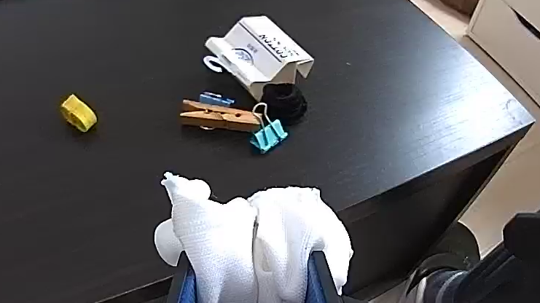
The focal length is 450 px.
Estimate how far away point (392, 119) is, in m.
0.367
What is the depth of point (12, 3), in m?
0.439
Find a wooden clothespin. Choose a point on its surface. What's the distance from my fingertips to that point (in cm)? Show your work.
Where the fingertips would meet: at (251, 275), depth ~ 13.1 cm
Wooden clothespin: at (196, 113), depth ~ 33.3 cm
Forward = object depth - fingertip depth = 33.3 - 13.1 = 20.2 cm
Right of the fingertips ~ -4.2 cm
Down from the fingertips ~ -6.9 cm
Distance = sqrt(forward**2 + right**2 + down**2) = sqrt(20.2**2 + (-4.2)**2 + (-6.9)**2) = 21.8 cm
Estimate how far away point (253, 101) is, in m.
0.366
